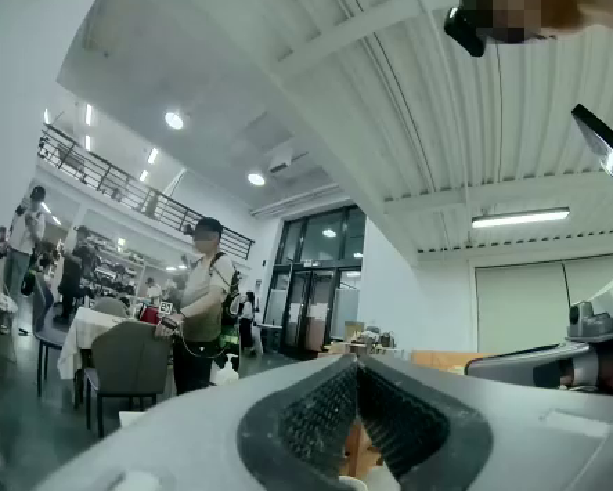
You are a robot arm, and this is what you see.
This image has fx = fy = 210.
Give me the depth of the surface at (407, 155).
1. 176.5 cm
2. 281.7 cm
1.

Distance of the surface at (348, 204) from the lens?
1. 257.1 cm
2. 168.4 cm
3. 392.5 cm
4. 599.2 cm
4.

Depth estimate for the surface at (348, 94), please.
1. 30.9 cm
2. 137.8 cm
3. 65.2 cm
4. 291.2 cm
2.

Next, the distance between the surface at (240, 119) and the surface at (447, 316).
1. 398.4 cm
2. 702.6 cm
2.

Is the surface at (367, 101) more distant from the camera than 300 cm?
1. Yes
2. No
2.

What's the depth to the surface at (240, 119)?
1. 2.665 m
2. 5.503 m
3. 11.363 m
2.

